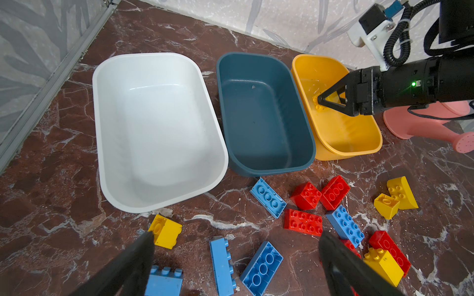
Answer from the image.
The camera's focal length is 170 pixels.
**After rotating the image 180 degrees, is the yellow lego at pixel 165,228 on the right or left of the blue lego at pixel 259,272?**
right

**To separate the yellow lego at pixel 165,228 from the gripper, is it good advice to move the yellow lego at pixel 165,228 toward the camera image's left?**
yes

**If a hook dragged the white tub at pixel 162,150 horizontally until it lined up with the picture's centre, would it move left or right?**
right

